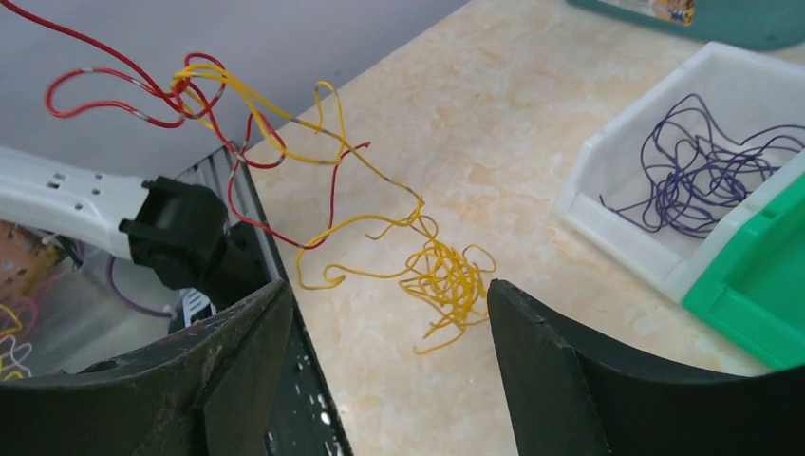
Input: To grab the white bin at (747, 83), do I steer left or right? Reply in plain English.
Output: Right, as far as I can tell.
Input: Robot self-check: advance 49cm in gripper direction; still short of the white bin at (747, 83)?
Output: no
